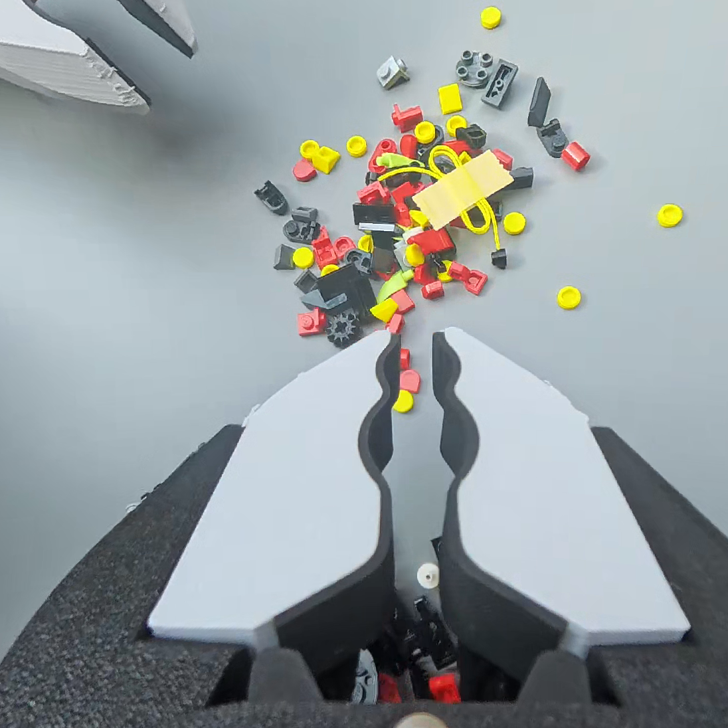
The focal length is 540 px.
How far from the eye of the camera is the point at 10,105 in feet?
0.864

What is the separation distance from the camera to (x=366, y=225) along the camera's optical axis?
0.664 ft

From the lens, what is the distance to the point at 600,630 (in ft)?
0.196

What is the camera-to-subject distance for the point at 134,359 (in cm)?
22.0

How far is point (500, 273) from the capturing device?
0.645 ft

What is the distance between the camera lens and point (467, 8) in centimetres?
22.7

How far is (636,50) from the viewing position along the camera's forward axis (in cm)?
20.6

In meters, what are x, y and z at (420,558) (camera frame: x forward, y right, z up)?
(0.179, 0.020, -0.066)

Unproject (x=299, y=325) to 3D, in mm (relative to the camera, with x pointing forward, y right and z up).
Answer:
(205, -23, 14)

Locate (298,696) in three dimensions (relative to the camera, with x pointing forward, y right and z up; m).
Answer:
(0.056, -0.006, -0.035)

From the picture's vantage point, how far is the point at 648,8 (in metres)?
0.209

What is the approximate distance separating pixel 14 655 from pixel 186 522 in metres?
0.023

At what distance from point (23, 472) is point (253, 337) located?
10.1 centimetres

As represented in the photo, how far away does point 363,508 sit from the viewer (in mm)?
78
